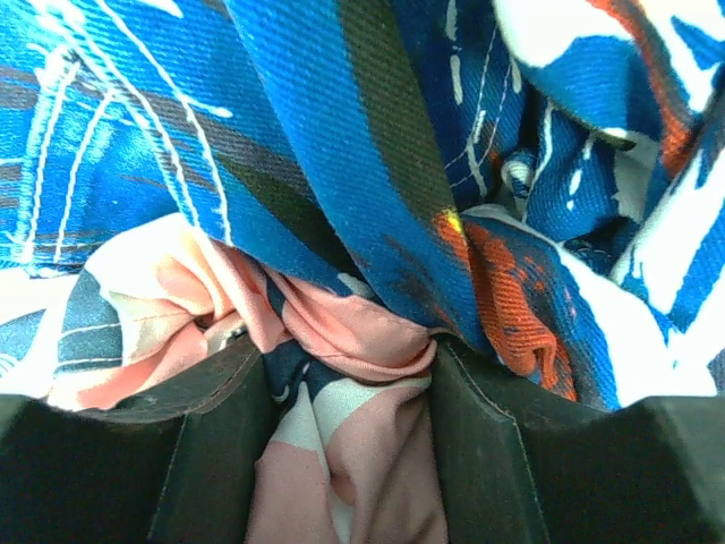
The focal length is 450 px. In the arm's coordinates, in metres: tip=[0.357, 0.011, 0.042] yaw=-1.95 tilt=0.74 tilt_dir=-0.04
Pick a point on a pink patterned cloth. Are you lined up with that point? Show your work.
Pink patterned cloth: at (363, 442)
Spot straight below the gripper: (355, 325)
Offset right in the image ~ 0.017 m
Offset up in the image ~ -0.014 m
Image right, in the arm's axes = (cos(yaw), sin(yaw)) = (cos(-1.95), sin(-1.95)) = (-0.370, -0.929)
Image up, in the arm's axes = (-sin(yaw), cos(yaw)) = (0.929, -0.370)
Move = offset right * image right + offset up * image up = 0.017 * (-0.370, -0.929) + (-0.014) * (0.929, -0.370) = (-0.019, -0.011) m
Target = tip + move = (0.357, 0.011) + (-0.019, -0.011) = (0.338, 0.000) m
Length of the move = sqrt((-0.019)**2 + (-0.011)**2) = 0.022 m
Lined up (within 0.02 m)? 0.022 >= 0.02, so no
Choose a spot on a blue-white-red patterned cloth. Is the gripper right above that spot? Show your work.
Blue-white-red patterned cloth: at (340, 146)
Spot straight below the gripper: (355, 325)
Offset right in the image ~ 0.022 m (measured in the arm's xy plane; from this camera angle, the point appears left of the landing spot)
Offset up in the image ~ 0.051 m
Image right, in the arm's axes = (cos(yaw), sin(yaw)) = (cos(-1.95), sin(-1.95)) = (-0.370, -0.929)
Image up, in the arm's axes = (-sin(yaw), cos(yaw)) = (0.929, -0.370)
Move = offset right * image right + offset up * image up = 0.022 * (-0.370, -0.929) + 0.051 * (0.929, -0.370) = (0.039, -0.039) m
Target = tip + move = (0.357, 0.011) + (0.039, -0.039) = (0.396, -0.028) m
Length of the move = sqrt(0.039**2 + (-0.039)**2) = 0.055 m
Lined up (within 0.02 m)? 0.055 >= 0.02, so no
